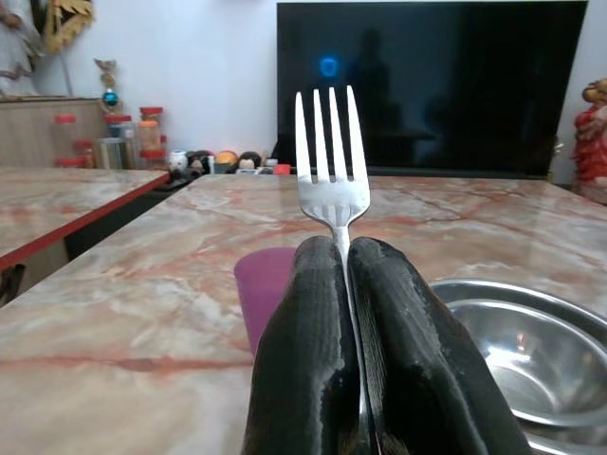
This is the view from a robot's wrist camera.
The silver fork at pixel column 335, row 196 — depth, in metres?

Approximately 0.13 m.

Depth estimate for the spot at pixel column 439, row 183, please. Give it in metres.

Approximately 0.93 m.

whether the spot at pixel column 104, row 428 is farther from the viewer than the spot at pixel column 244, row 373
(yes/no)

No.

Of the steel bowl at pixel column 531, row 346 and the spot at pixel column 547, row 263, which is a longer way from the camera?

The spot at pixel column 547, row 263.

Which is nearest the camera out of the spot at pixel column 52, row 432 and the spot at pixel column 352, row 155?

The spot at pixel column 352, row 155.

